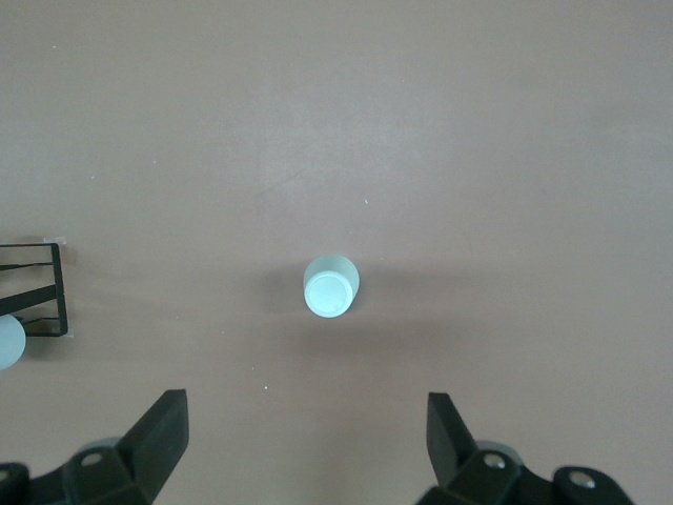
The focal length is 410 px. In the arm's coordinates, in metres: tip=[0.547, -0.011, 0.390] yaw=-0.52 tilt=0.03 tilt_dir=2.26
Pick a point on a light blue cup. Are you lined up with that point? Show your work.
Light blue cup: at (330, 276)
Where the gripper would land: (335, 278)
Gap right in the image ≈ -0.006 m
Gap up in the image ≈ 0.002 m
Image right, in the arm's axes = (cos(yaw), sin(yaw)) = (cos(-0.52), sin(-0.52)) = (0.868, -0.497)
Image up, in the arm's axes = (-sin(yaw), cos(yaw)) = (0.497, 0.868)
Move = gap right × image right + gap up × image up = -0.006 × (0.868, -0.497) + 0.002 × (0.497, 0.868) = (-0.004, 0.005) m
Target = tip + move = (0.547, -0.011) + (-0.004, 0.005) = (0.543, -0.006) m
Distance to move = √((-0.004)² + 0.005²) = 0.006 m
Lined up (within 0.02 m)? 0.006 < 0.02, so yes
